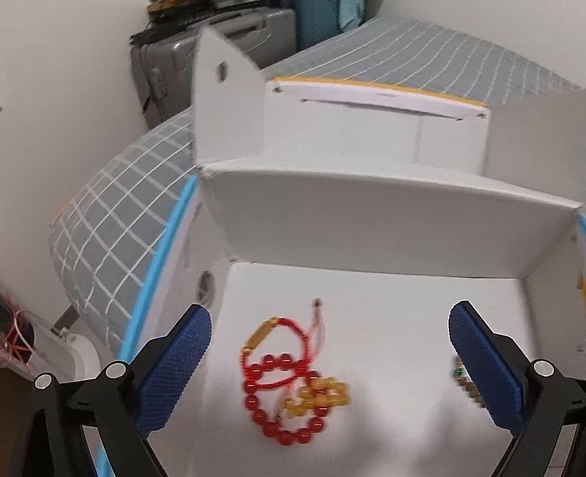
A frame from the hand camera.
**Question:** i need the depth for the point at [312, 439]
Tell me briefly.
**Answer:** Around 20.1 centimetres.

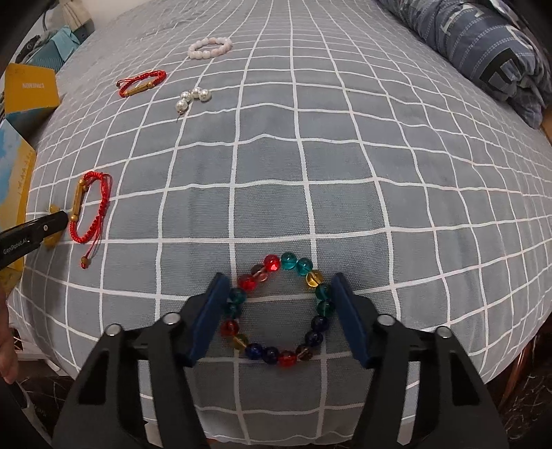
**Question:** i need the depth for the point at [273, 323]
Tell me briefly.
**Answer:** Around 10.9 centimetres.

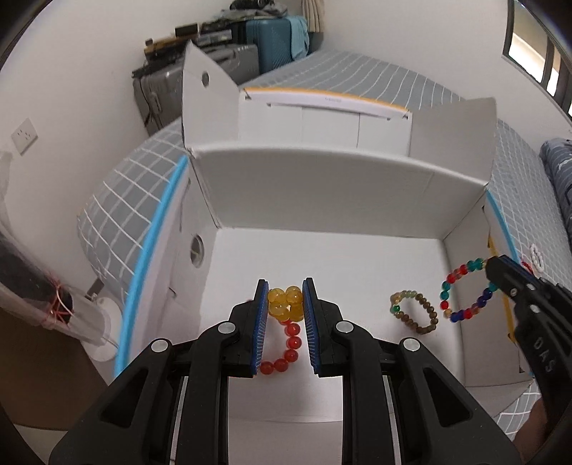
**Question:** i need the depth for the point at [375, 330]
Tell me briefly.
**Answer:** Around 20.8 centimetres.

